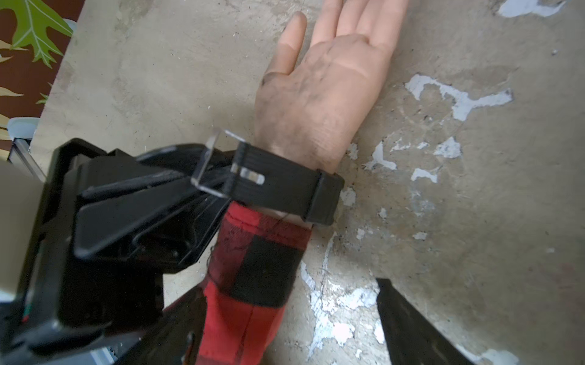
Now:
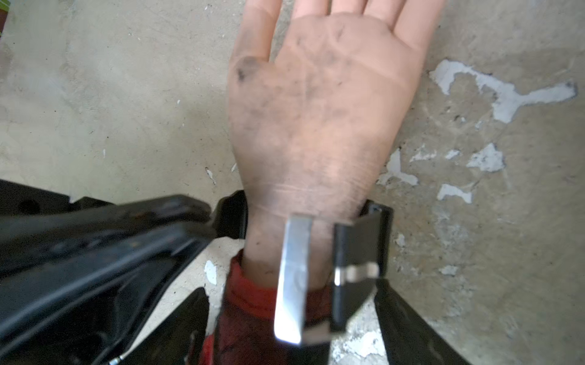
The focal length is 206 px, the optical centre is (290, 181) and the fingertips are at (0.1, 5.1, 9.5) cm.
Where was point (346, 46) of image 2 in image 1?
[331, 55]
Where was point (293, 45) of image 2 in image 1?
[303, 62]
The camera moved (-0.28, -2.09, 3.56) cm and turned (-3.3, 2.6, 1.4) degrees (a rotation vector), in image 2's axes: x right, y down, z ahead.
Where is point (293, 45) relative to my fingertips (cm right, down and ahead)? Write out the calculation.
Same point in image 1: (303, 62)
Lens distortion: small
Corrected for the turn = (303, 62) rotated by (3.3, -2.6, -1.4) degrees = (291, 46)
Disparity in x = 291 - 293 = -2 px, too small to triangulate
Estimated depth ≈ 9.8 cm
Right of the camera ≈ 0.1 cm
Down from the camera ≈ -6.1 cm
From the fingertips = (right, down, depth) - fingertips = (0.1, -6.1, 9.8) - (0.1, 5.1, 9.5) = (0.0, -11.2, 0.3) cm
Between the fingers? no
